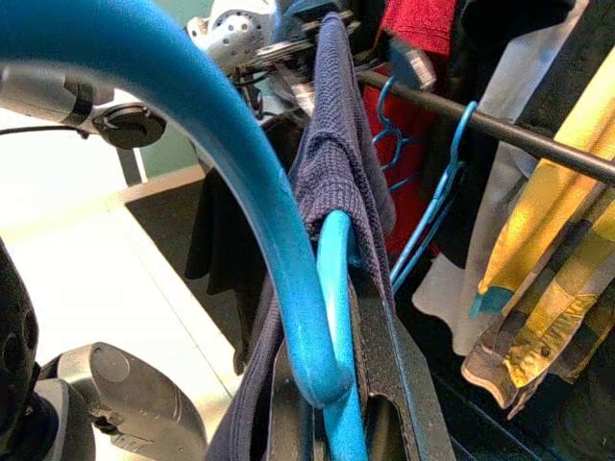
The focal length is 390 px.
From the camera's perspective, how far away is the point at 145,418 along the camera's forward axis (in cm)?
43.2

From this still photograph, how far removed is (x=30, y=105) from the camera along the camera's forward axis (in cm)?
31.6

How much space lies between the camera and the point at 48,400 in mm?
317

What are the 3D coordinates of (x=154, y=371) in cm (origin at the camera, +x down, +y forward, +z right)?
(18.2, 46.5, -18.5)

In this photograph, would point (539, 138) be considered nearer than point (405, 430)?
No

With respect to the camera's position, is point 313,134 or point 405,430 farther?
point 313,134

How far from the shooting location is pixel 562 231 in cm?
37.7

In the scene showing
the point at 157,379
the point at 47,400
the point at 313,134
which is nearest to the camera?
the point at 313,134

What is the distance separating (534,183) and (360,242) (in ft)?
1.098

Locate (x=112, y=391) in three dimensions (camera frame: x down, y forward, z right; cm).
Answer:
(17.7, 39.6, -20.1)

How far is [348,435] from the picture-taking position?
60mm

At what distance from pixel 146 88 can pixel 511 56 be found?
0.408 m

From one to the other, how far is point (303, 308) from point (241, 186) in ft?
0.070

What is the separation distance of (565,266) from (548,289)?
0.032m

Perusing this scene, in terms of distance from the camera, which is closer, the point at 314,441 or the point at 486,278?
the point at 314,441

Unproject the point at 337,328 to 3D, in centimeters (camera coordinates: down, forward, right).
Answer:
(1.9, 6.8, 0.6)

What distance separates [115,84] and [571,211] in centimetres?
39.7

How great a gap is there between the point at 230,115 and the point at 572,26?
39.2cm

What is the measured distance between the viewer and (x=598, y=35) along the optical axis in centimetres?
31.2

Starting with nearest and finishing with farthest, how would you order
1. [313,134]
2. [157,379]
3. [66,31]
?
[66,31] < [313,134] < [157,379]

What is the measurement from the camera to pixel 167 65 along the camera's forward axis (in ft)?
0.197

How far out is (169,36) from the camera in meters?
0.060

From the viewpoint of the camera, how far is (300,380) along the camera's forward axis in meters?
0.060
